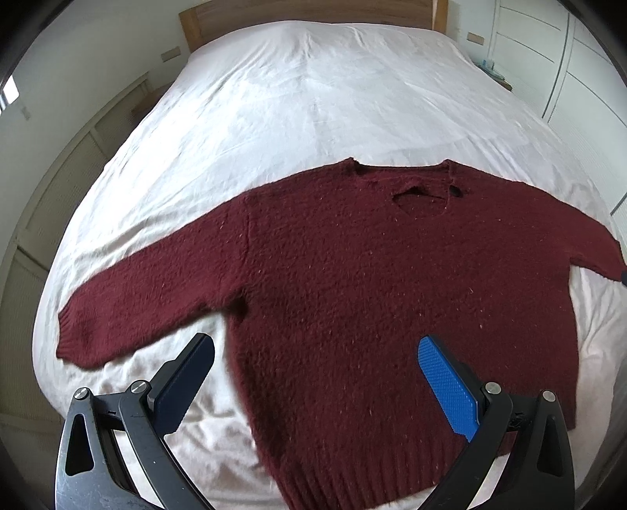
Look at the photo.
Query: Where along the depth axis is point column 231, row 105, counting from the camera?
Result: about 53.4 cm
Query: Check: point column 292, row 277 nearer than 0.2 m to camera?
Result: no
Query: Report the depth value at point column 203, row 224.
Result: about 32.7 cm
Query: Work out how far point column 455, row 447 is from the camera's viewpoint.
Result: about 17.3 cm
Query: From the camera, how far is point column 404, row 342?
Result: about 23.6 cm
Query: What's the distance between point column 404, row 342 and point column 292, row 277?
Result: about 14.4 cm
